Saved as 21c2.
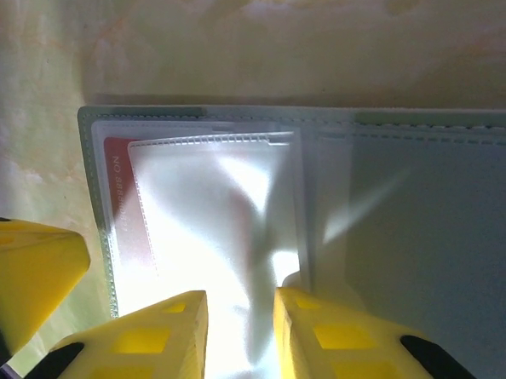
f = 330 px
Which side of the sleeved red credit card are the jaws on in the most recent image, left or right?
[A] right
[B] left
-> A
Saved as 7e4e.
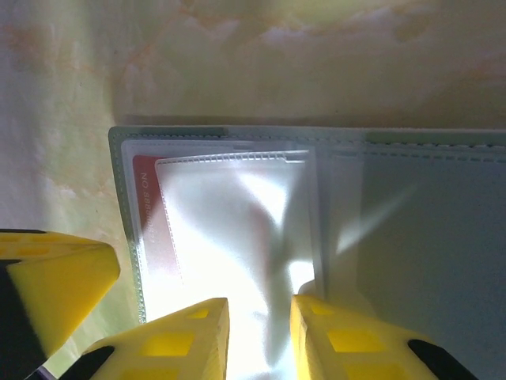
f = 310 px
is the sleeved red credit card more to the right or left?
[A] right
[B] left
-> B
